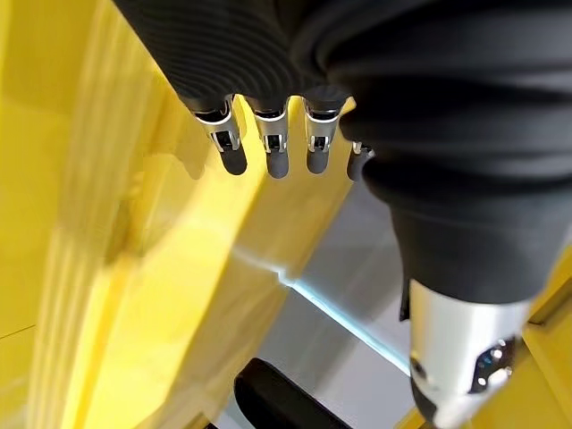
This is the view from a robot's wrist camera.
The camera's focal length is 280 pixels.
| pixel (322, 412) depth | 18 centimetres |
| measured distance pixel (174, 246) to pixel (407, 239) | 19 centimetres |
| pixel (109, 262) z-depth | 17 centimetres |
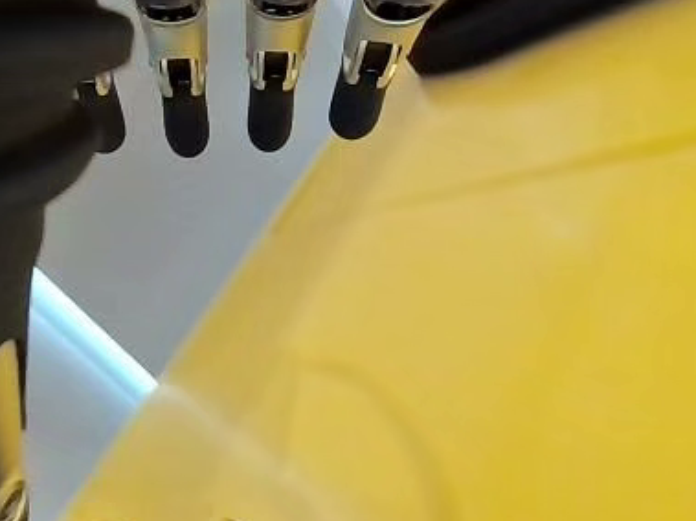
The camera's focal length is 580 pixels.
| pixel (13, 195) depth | 6 centimetres |
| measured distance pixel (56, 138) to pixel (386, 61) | 12 centimetres |
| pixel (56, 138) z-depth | 6 centimetres |
